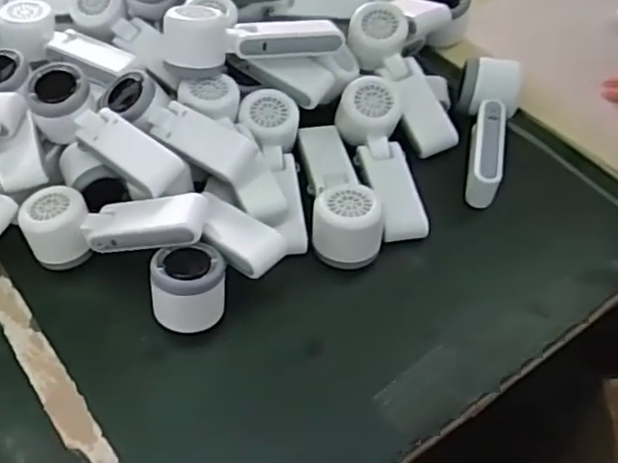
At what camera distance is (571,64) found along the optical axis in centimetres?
78.9

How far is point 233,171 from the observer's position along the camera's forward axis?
561mm

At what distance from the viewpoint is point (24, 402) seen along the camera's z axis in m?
0.48

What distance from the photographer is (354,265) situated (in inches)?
22.63

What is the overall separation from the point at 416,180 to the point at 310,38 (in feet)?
0.54

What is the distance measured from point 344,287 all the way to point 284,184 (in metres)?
0.11

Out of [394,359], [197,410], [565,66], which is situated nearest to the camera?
[197,410]

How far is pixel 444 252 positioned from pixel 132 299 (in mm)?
273

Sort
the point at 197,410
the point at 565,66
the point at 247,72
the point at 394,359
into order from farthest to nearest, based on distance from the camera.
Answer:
the point at 565,66, the point at 247,72, the point at 394,359, the point at 197,410

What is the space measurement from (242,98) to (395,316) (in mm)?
249

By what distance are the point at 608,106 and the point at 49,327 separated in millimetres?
592

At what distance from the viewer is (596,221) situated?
2.087ft

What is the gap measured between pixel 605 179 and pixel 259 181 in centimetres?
34.3

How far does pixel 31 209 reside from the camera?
1.729ft

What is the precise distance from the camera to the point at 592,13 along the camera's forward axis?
821mm

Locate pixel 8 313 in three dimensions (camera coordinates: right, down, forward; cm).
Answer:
(-25.7, 7.0, 52.8)

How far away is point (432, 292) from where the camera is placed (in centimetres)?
58.6

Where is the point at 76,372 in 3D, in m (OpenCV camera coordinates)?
(-0.188, 0.113, 0.506)

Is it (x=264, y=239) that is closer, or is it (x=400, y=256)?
(x=264, y=239)

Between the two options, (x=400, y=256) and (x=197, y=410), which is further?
(x=400, y=256)

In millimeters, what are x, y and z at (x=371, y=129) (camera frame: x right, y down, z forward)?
(54, -97, 644)

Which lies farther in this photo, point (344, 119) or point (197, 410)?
point (344, 119)

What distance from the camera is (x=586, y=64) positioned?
779 mm
